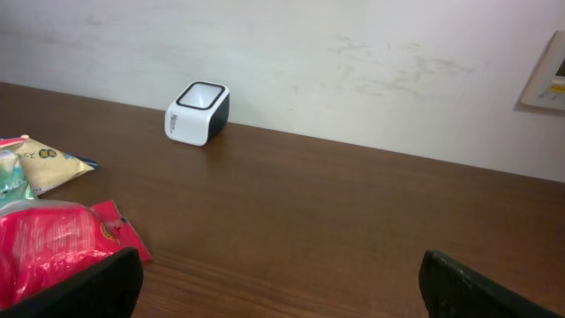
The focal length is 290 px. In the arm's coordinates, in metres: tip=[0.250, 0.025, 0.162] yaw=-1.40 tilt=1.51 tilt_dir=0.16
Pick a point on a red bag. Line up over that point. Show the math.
Red bag: at (59, 235)
Spot straight below the gripper: below the picture
Offset right in the picture: about -0.193 m
Offset up in the picture: about 0.131 m
Picture right, in the arm's axes = (cos(yaw), sin(yaw)) = (cos(-1.40), sin(-1.40)) = (0.170, -0.985)
Picture up, in the arm's axes = (-sin(yaw), cos(yaw)) = (0.985, 0.170)
Move = offset right * picture right + offset up * picture up = -0.193 * (0.170, -0.985) + 0.131 * (0.985, 0.170) = (0.096, 0.212) m
Goal = tip + move = (0.250, 0.025) + (0.096, 0.212) = (0.346, 0.237) m
Distance to move = sqrt(0.096^2 + 0.212^2) = 0.233 m
Lined up to begin with (within 0.02 m)? 0.233 >= 0.02, so no
